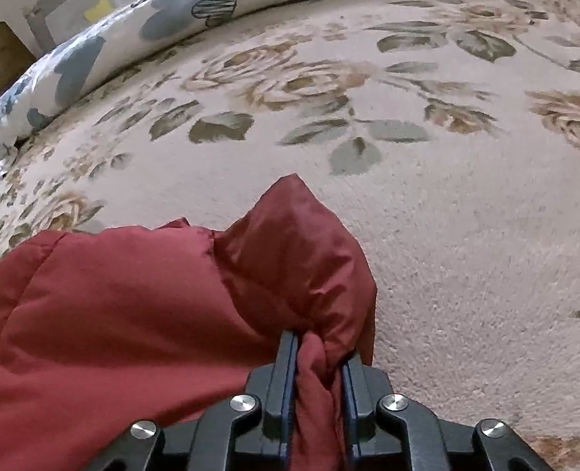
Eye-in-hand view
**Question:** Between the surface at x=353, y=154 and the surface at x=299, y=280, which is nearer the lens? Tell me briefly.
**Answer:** The surface at x=299, y=280.

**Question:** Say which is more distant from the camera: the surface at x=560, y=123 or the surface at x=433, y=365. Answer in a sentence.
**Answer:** The surface at x=560, y=123 lies farther out.

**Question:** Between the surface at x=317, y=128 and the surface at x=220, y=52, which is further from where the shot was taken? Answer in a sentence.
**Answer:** The surface at x=220, y=52 is the more distant one.

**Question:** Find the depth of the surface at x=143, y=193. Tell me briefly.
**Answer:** Roughly 29.6 centimeters from the viewpoint.

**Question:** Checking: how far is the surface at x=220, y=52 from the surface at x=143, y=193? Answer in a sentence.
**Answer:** I get 30.4 centimeters.

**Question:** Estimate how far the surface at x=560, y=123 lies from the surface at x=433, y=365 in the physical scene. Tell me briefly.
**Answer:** ~22.8 centimeters

